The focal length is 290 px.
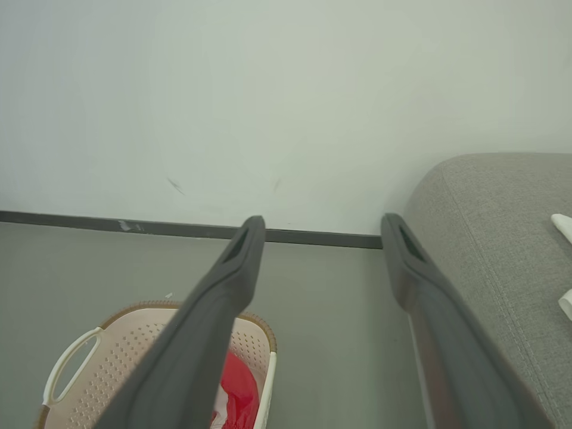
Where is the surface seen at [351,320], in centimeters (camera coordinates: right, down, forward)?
(14.2, 22.6, 61.8)

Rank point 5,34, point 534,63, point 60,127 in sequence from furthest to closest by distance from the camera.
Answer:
point 60,127 > point 5,34 > point 534,63

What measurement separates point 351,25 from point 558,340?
0.484 meters

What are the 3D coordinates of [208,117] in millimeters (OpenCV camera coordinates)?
(-156, -200, 607)

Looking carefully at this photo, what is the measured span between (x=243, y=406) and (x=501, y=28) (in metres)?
0.713

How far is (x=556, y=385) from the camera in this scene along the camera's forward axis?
0.645 ft

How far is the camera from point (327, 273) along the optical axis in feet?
2.357

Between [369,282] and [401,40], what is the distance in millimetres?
502

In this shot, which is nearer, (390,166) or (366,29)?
(366,29)

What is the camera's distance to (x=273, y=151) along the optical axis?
63.0 centimetres

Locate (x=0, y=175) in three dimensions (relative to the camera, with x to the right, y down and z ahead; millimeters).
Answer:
(-806, -110, 845)

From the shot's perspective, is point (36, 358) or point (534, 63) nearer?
point (534, 63)

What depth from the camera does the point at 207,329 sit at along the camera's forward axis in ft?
0.222

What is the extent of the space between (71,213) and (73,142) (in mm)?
273

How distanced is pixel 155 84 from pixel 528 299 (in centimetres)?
67.2

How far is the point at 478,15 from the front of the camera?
1.337ft

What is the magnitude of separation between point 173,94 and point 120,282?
470 mm

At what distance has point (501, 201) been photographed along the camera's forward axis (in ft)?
1.123

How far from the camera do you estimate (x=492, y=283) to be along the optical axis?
0.918 ft

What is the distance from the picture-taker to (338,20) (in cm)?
45.3

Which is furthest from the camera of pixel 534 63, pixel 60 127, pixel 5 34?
pixel 60 127

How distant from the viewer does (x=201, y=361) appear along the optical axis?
6.3 cm
